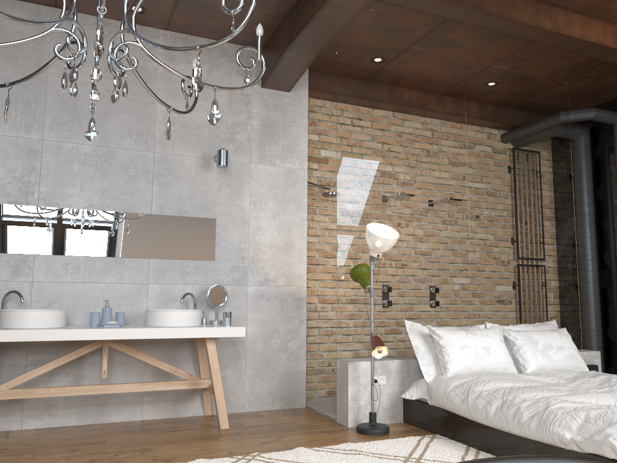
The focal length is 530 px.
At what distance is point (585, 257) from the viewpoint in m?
6.26

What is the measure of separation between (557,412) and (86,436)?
3124 mm

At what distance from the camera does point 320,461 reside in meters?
3.21

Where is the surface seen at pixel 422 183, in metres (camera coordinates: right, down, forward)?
(1.05, -0.44, 4.94)

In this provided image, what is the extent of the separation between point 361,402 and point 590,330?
3.43 metres

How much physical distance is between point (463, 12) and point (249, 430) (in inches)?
140

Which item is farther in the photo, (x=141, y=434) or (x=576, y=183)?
(x=576, y=183)

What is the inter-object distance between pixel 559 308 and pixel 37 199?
4956mm

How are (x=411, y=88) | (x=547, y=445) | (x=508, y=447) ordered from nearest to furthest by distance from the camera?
(x=547, y=445) → (x=508, y=447) → (x=411, y=88)

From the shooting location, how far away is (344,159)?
4636 millimetres

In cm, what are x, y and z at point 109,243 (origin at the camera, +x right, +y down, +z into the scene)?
(-163, 10, 438)

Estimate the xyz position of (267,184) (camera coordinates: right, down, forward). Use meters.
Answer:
(-0.38, -0.44, 5.01)

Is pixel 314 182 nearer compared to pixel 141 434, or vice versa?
pixel 141 434

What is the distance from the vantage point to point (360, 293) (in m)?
4.55

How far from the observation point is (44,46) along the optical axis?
4.36 metres

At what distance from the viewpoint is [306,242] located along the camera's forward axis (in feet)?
16.7

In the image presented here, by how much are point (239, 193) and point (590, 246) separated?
13.8 ft

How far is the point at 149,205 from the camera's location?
455 centimetres

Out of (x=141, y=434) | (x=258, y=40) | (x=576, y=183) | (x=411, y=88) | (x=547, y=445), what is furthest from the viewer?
(x=576, y=183)

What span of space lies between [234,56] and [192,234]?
1.73m

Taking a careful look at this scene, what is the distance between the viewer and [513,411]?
10.8 ft

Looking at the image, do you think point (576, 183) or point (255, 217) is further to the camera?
point (576, 183)

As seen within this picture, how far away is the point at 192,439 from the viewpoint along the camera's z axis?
375cm
